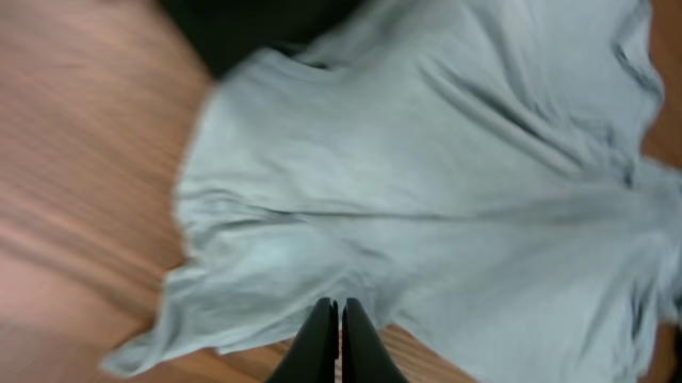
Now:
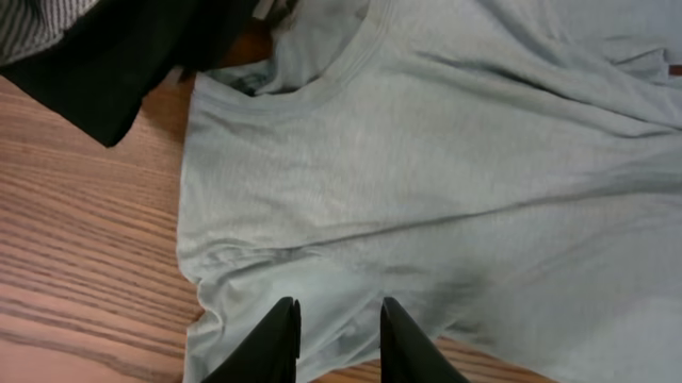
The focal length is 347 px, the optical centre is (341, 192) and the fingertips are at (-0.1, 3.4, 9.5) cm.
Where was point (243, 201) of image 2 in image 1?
[251, 158]
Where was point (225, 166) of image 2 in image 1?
[245, 120]
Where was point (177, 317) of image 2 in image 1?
[161, 254]
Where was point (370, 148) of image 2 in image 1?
[372, 139]
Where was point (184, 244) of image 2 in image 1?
[187, 185]
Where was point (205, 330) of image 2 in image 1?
[186, 276]
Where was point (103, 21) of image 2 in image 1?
out of view
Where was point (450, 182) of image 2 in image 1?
[429, 185]
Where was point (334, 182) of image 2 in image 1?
[334, 161]
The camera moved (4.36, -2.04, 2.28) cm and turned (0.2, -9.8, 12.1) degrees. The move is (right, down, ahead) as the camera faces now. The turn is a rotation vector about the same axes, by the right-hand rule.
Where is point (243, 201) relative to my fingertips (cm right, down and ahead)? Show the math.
Match in image 1: (251, 158)
Lens distortion: small
Corrected for the turn = (251, 158) rotated by (-0.2, 9.8, -12.1) degrees = (307, 173)
Parallax in x = 307 − 243 = 64 px
Pixels from centre = 307 − 341 = -34 px
Depth = (focal length × move right − pixels from centre × move ahead) ÷ parallax = (347 × 4.36 − (-34) × 2.28) ÷ 64 = (1512.92 − (-77.52)) ÷ 64 = 1590.44 ÷ 64 = 24.9 cm
Right of the camera = (x − centre x) × depth ÷ focal length = (243 − 341) × 24.9 ÷ 347 = -7.0 cm
Down from the camera = (y − centre y) × depth ÷ focal length = (201 − 192) × 24.9 ÷ 347 = 0.6 cm
From the fingertips = (right, down, depth) − fingertips = (-7.0, 0.6, 24.9) − (-0.1, 3.4, 9.5) = (-6.9, -2.8, 15.4) cm
Between the fingers? no
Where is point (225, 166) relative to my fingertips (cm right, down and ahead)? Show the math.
Match in image 1: (245, 120)
Lens distortion: small
Corrected for the turn = (245, 120) rotated by (-0.2, 9.8, -12.1) degrees = (294, 139)
Parallax in x = 294 − 225 = 69 px
Pixels from centre = 294 − 341 = -47 px
Depth = (focal length × move right − pixels from centre × move ahead) ÷ parallax = (347 × 4.36 − (-47) × 2.28) ÷ 69 = (1512.92 − (-107.16)) ÷ 69 = 1620.08 ÷ 69 = 23.5 cm
Right of the camera = (x − centre x) × depth ÷ focal length = (225 − 341) × 23.5 ÷ 347 = -7.9 cm
Down from the camera = (y − centre y) × depth ÷ focal length = (166 − 192) × 23.5 ÷ 347 = -1.8 cm
From the fingertips = (right, down, depth) − fingertips = (-7.9, -1.8, 23.5) − (-0.1, 3.4, 9.5) = (-7.8, -5.2, 14.0) cm
Between the fingers? no
